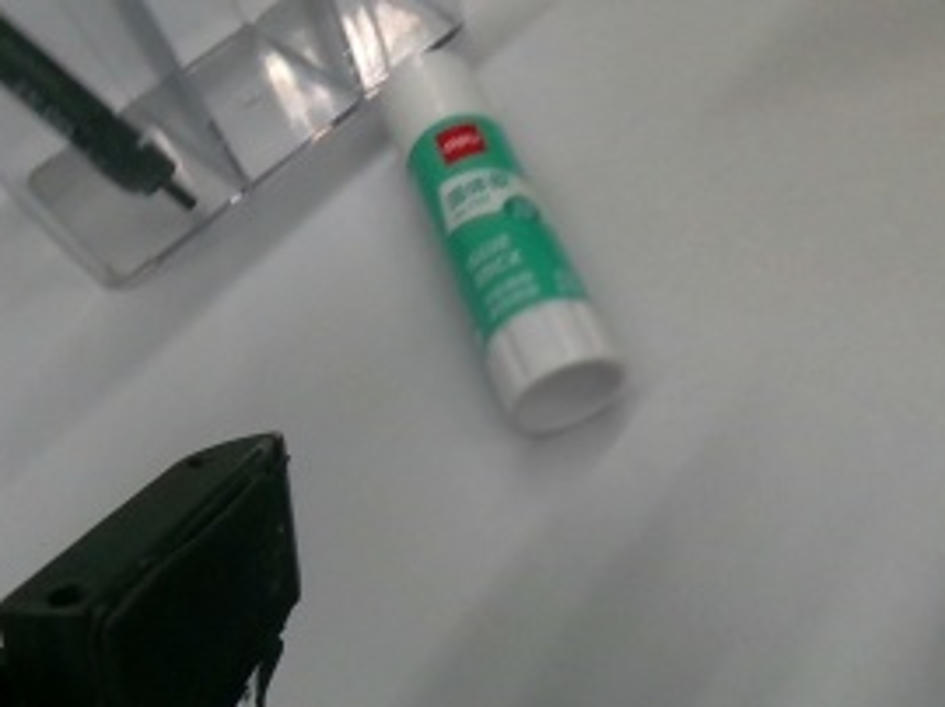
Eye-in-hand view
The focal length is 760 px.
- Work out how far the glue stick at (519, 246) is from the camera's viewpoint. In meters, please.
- ~0.153 meters
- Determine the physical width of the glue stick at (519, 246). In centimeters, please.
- ~2.2 centimeters
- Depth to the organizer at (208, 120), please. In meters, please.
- ~0.206 meters
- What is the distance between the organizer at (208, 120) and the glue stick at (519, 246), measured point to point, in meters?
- ~0.112 meters
